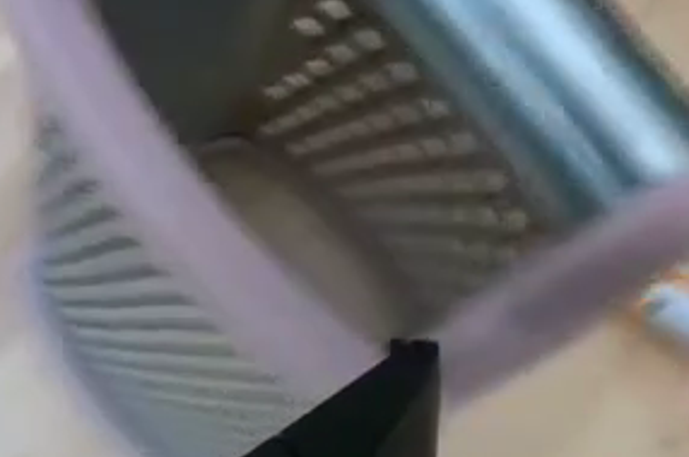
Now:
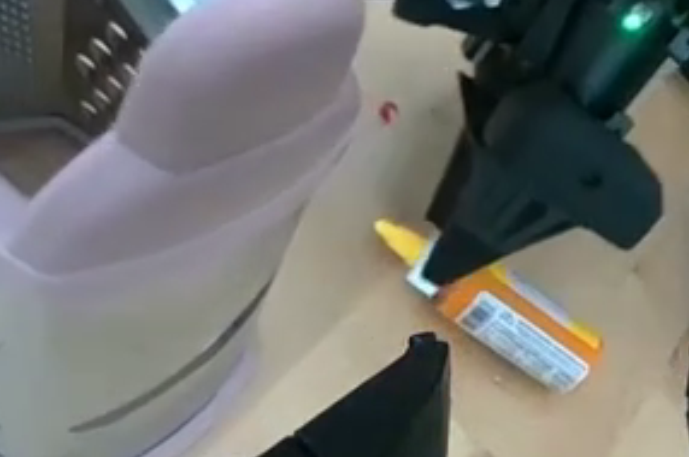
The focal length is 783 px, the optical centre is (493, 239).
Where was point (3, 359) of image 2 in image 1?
hidden
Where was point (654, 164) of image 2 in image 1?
out of view
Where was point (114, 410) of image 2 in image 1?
out of view
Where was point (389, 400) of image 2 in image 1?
on the gripper
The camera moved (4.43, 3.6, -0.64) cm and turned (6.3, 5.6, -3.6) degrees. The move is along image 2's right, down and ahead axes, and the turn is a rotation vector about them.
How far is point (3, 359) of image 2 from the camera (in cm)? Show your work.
Same point in image 1: hidden, so can't triangulate
Depth by eye ≈ 16.8 cm
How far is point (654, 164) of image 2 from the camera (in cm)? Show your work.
Same point in image 1: out of view, so can't triangulate
Depth by eye ≈ 49.7 cm
